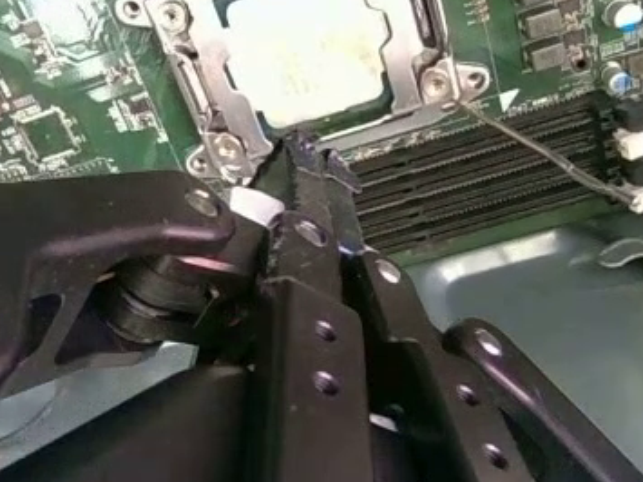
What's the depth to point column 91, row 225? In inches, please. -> Depth: 3.6 in.
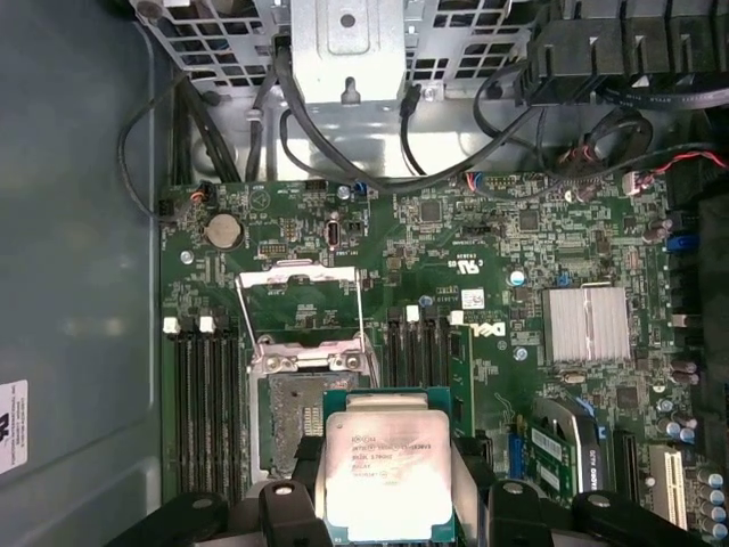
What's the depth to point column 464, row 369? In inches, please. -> Depth: 9.3 in.
